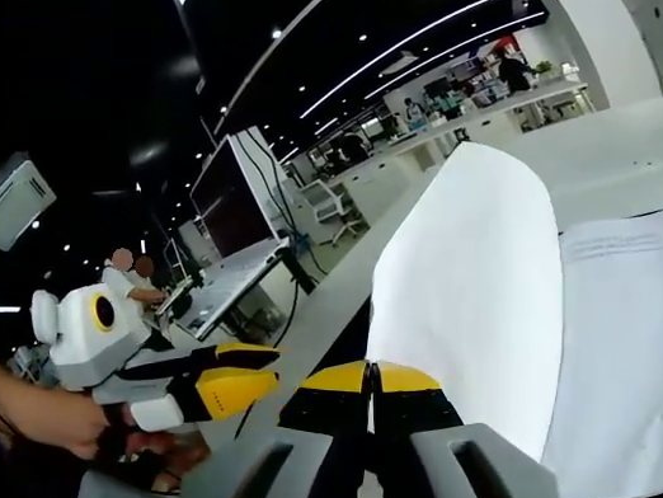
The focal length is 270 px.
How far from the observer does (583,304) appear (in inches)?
5.92

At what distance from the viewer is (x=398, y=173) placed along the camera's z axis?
2470 millimetres

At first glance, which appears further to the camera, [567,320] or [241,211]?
[241,211]

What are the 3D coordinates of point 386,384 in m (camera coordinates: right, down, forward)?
(0.019, 0.049, 0.087)

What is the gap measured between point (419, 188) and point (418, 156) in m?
2.261

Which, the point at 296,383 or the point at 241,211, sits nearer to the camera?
the point at 296,383

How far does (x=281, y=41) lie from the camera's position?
234.5 centimetres

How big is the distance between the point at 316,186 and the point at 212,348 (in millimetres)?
3225

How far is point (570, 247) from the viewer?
0.209m

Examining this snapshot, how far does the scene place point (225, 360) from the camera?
0.562 ft

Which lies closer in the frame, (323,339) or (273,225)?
(323,339)

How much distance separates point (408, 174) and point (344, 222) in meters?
1.087

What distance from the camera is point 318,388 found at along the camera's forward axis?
0.085m

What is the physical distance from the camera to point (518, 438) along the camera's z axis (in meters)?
0.102

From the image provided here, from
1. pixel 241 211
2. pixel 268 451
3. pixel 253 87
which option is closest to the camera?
pixel 268 451

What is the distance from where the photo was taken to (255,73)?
114.84 inches

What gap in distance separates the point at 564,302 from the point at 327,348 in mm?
311

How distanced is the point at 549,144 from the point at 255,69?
342.7 centimetres

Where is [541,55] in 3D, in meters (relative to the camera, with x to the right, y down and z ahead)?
(4.481, -4.401, 3.346)

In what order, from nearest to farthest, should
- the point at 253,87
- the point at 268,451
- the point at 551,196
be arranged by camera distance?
the point at 268,451
the point at 551,196
the point at 253,87

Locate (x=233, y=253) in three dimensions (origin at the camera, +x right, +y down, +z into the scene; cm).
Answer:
(-26.3, 1.2, 68.3)

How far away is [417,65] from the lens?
4.960m

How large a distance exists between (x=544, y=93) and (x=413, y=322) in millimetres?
2678
